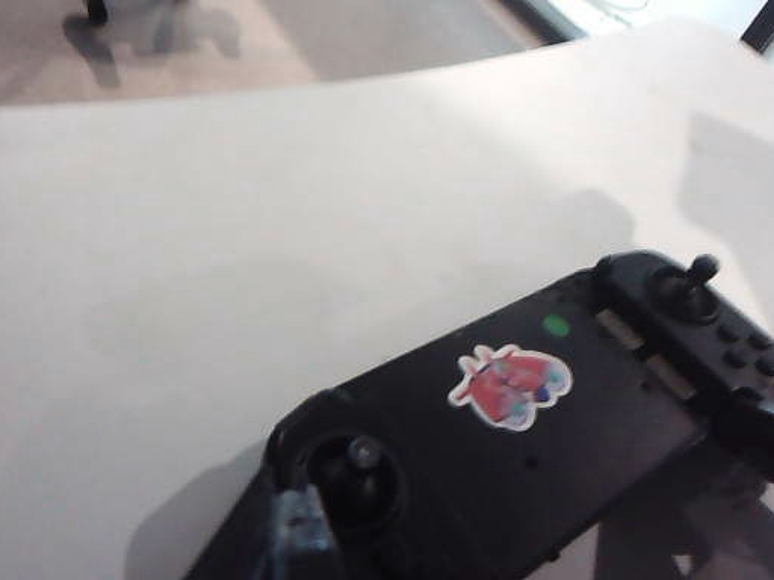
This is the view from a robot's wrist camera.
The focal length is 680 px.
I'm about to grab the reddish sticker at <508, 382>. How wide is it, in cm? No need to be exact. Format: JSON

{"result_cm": 4}

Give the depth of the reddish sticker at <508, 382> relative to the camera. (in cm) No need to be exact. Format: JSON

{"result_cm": 26}

